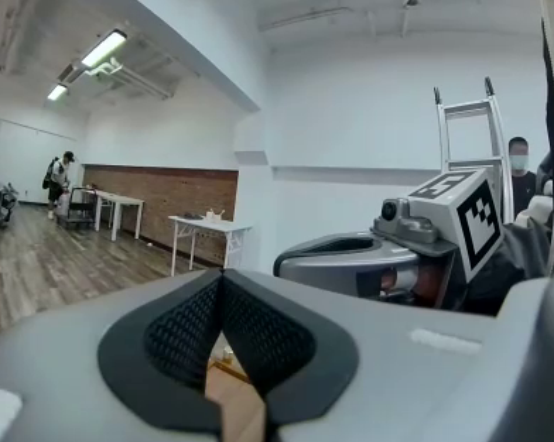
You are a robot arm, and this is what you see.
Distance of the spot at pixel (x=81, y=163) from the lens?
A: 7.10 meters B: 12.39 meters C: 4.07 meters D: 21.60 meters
C
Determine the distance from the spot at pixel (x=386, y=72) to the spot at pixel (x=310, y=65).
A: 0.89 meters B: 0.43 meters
A
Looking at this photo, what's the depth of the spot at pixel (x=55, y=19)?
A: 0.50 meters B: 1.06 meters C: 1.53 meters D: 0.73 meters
B
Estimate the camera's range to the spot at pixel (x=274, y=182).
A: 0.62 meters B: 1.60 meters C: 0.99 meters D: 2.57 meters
D
